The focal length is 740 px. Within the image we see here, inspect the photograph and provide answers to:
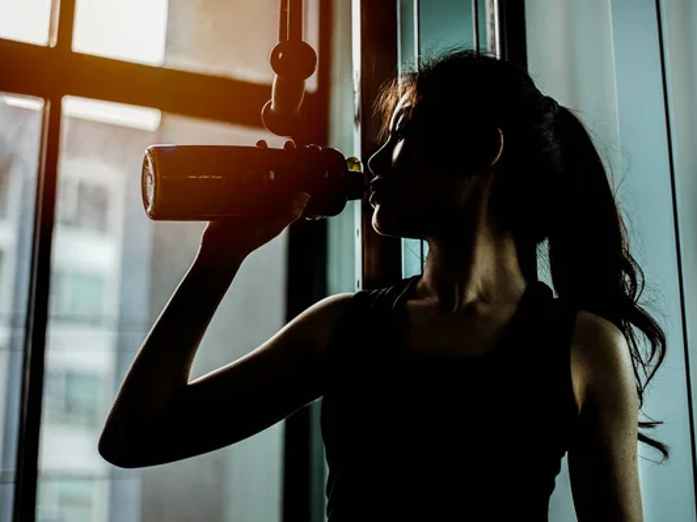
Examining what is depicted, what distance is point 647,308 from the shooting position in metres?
0.89

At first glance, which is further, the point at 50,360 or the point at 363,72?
the point at 50,360

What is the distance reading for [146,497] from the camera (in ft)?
4.79

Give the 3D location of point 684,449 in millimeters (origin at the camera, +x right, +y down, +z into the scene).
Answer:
(386, 217, 848)

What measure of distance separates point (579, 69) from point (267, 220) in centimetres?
55

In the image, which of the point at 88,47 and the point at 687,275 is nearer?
the point at 687,275

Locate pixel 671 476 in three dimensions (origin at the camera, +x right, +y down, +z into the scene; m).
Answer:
(0.37, 0.25, 0.85)

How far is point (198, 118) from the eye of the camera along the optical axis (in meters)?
1.42

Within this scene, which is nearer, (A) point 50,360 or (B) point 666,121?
(B) point 666,121

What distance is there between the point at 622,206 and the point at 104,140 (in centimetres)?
97

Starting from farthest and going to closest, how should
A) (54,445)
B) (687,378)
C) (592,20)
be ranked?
(54,445) > (592,20) > (687,378)

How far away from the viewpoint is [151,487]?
57.7 inches

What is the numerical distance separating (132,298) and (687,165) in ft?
3.49

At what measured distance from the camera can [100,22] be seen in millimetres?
1416

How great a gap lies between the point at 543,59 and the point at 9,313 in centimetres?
98

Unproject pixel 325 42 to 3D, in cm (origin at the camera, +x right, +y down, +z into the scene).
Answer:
(-5, -47, 160)

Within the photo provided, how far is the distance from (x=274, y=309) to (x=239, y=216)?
0.85 meters

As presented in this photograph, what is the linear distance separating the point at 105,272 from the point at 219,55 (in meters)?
0.52

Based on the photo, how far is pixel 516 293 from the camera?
0.73 metres

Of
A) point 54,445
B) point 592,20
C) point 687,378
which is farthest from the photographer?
point 54,445

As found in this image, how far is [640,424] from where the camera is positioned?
0.79 metres

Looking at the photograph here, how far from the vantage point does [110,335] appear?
1470 millimetres

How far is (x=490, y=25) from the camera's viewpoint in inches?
42.2
